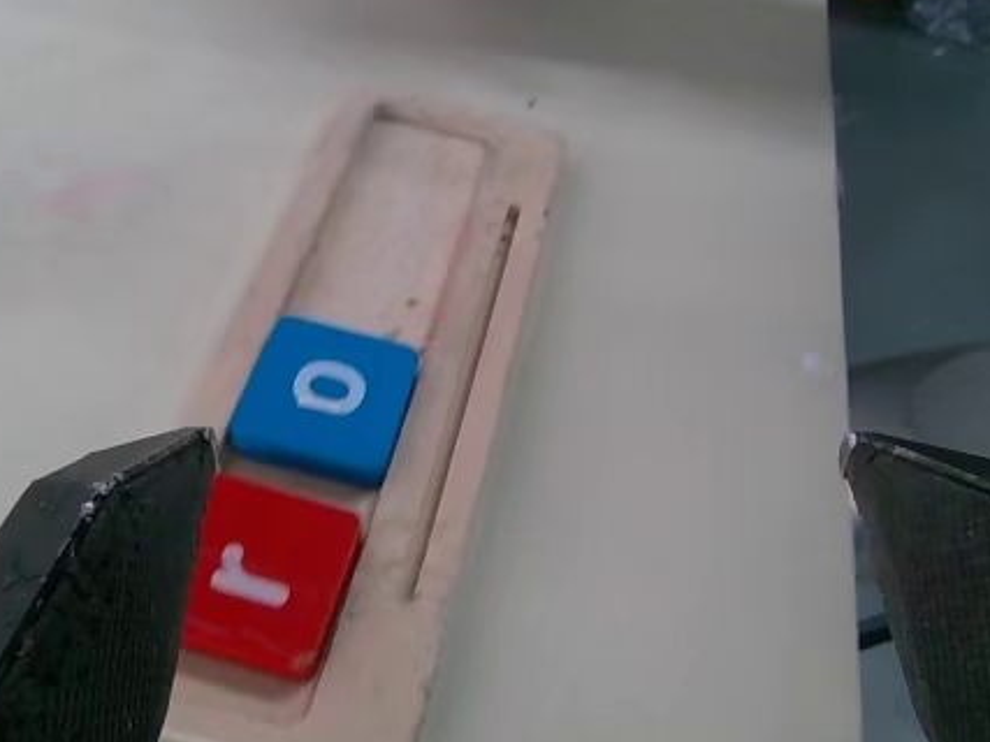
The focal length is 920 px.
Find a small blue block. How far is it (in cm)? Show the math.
Pixel: (325, 395)
Endpoints: (249, 380), (402, 419)
Span in the image = sqrt((402 - 249)^2 + (419 - 380)^2) = 158 px
True span ≈ 3.1 cm
Distance = focal length * true span / span in the image = 920 * 3.1 / 158 = 18.1 cm
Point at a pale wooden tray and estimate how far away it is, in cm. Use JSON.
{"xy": [409, 237], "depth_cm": 21.1}
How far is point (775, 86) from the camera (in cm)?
26.9
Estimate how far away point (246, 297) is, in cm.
19.5
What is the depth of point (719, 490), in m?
0.187
